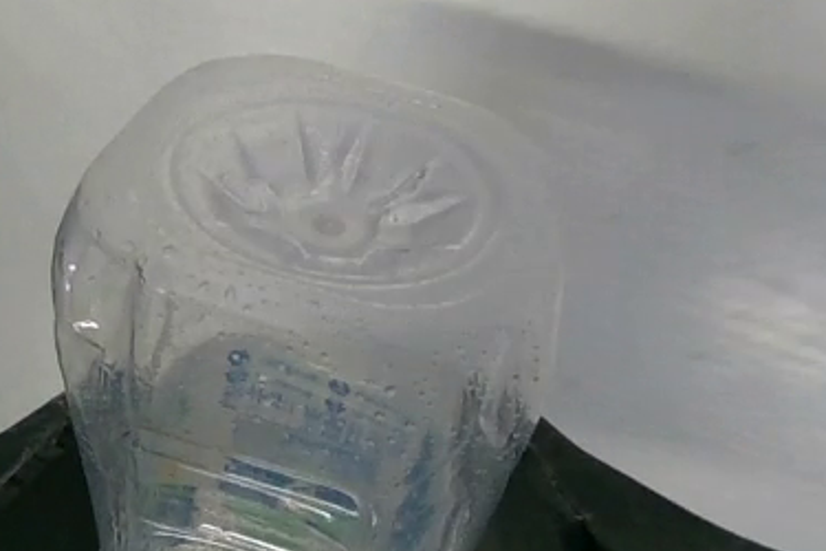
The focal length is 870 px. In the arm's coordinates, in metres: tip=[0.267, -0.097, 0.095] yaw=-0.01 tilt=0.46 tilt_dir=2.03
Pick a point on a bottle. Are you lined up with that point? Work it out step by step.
Bottle: pixel (353, 472)
Going straight down, the gripper lands at: (301, 389)
Offset right in the image ≈ 0.013 m
Offset up in the image ≈ -0.001 m
Image right, in the arm's axes = (cos(yaw), sin(yaw)) = (cos(-0.01), sin(-0.01)) = (1.000, -0.010)
Image up, in the arm's axes = (-sin(yaw), cos(yaw)) = (0.010, 1.000)
Move = offset right * image right + offset up * image up = 0.013 * (1.000, -0.010) + (-0.001) * (0.010, 1.000) = (0.013, -0.001) m
New position = tip + move = (0.267, -0.097) + (0.013, -0.001) = (0.280, -0.098) m
Distance to move = sqrt(0.013^2 + (-0.001)^2) = 0.013 m
Lined up (within 0.02 m)? 0.013 < 0.02, so yes
